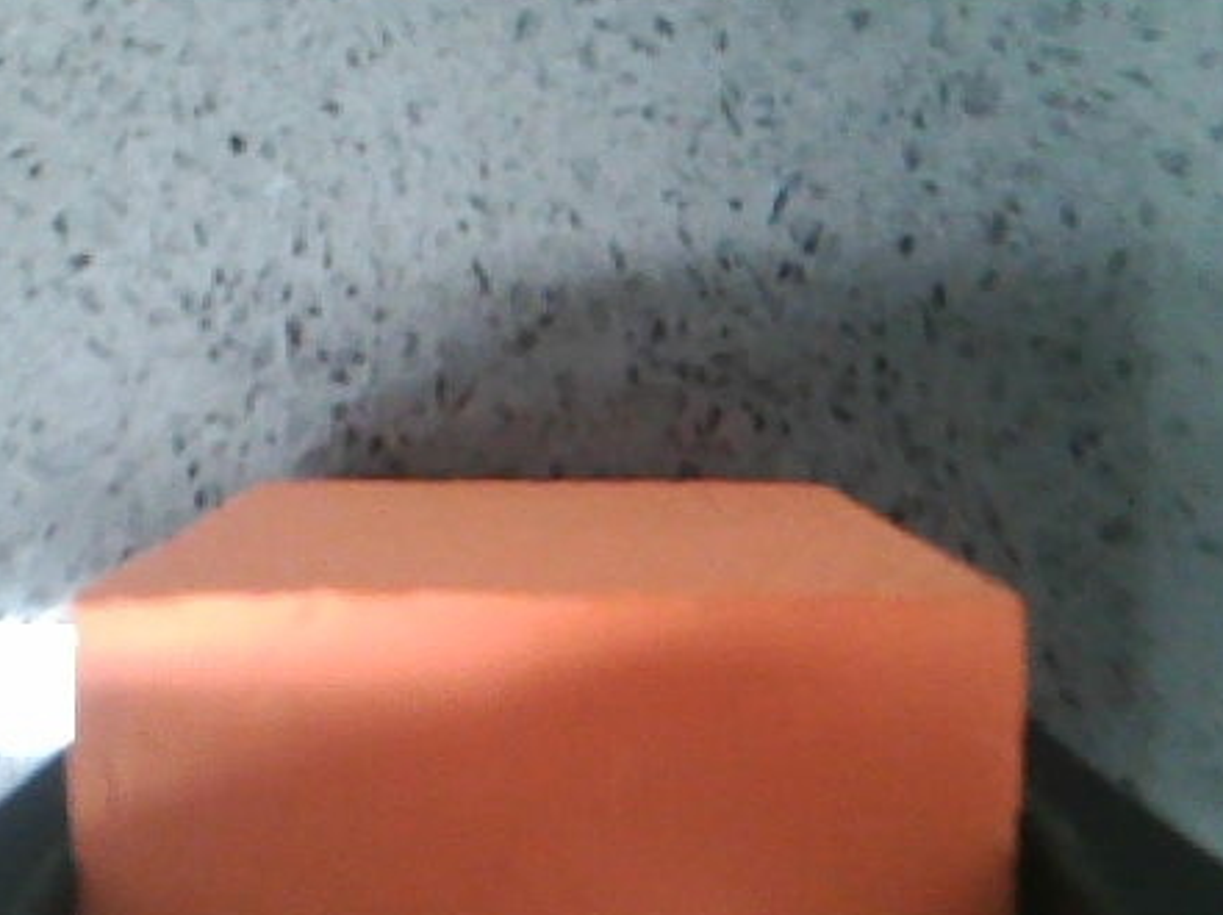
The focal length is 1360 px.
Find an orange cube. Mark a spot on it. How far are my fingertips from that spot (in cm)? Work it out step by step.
Where the fingertips would meet: at (574, 744), depth ≈ 11.7 cm
Orange cube: at (550, 819), depth ≈ 8.2 cm
Forward = object depth − fingertip depth = 8.2 − 11.7 = -3.5 cm
Right of the fingertips ≈ -0.2 cm
Down from the fingertips ≈ -0.5 cm
Distance = √(forward² + right² + down²) = √((-3.5)² + (-0.2)² + (-0.5)²) = 3.5 cm
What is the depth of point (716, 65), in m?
0.146
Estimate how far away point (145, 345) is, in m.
0.147
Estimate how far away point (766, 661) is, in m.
0.082
